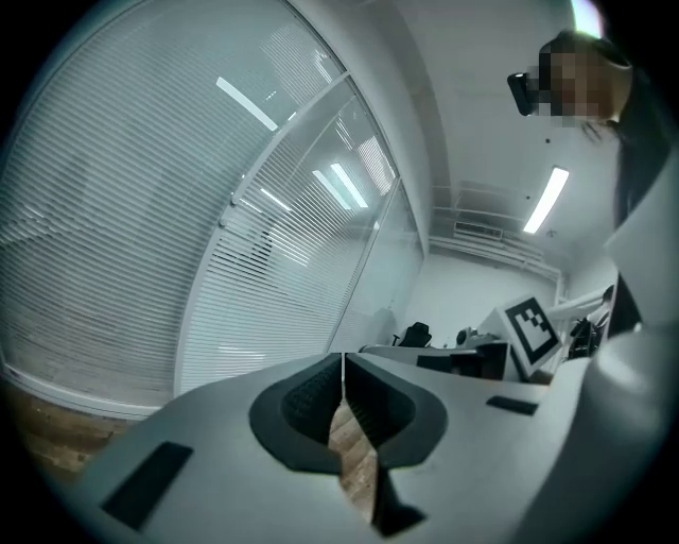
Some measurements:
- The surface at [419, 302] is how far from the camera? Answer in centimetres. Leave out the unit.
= 312.1
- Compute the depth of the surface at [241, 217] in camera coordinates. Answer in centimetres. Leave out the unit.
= 60.2
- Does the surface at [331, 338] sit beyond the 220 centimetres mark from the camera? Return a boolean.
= False
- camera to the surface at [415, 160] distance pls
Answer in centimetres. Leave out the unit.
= 173.8
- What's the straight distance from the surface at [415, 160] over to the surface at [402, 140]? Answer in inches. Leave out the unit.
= 18.5
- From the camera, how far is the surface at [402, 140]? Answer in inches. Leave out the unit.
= 54.5
